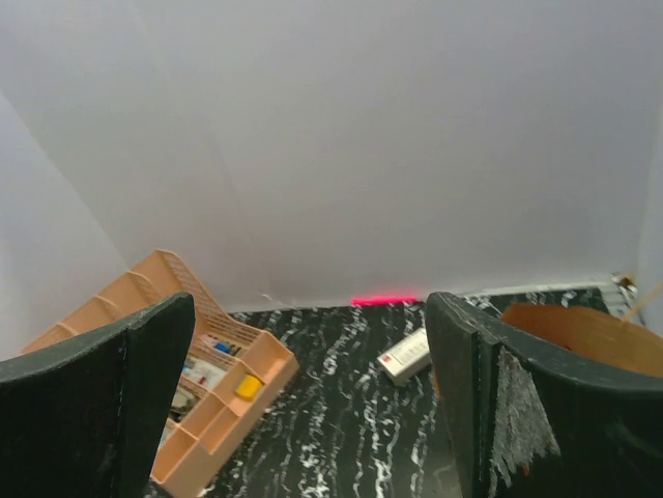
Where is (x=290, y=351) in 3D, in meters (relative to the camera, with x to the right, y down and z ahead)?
(-0.094, 0.221, 0.919)

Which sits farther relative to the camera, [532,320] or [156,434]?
[532,320]

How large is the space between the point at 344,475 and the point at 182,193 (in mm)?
679

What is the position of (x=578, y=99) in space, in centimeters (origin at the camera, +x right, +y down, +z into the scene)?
(39.3, -24.5, 64.4)

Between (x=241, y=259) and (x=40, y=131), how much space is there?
21.16 inches

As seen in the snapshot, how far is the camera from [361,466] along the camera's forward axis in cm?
65.9

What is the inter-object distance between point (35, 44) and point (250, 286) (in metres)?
0.68

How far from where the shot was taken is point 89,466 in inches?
3.23

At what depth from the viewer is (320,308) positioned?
1.00 m

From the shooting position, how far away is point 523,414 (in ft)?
0.26

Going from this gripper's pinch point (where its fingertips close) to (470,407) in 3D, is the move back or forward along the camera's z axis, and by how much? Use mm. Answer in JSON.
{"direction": "back", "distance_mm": 43}

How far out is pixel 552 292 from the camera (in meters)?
0.83

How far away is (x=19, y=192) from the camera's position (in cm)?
86.9

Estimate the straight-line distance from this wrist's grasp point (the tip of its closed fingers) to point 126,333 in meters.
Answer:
0.07

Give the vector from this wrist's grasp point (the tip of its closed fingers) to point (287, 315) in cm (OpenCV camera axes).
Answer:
(-10.4, 14.0, 87.3)

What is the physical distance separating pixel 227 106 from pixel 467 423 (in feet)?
2.60

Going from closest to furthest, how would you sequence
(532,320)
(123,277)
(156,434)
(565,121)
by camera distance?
(156,434), (532,320), (565,121), (123,277)

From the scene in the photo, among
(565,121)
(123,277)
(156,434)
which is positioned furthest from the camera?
(123,277)

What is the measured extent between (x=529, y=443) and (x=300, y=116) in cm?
75.5

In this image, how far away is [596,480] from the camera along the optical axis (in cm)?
6.4

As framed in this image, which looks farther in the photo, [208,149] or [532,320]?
[208,149]

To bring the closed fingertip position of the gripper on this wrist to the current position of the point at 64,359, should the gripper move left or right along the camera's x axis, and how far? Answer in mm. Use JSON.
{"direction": "left", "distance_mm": 45}

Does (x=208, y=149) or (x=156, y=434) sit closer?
(x=156, y=434)

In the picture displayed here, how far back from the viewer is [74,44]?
779mm

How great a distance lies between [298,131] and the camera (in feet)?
2.57

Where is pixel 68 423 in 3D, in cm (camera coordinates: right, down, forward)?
(-4.9, 3.2, 7.5)

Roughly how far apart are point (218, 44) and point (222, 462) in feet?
2.47
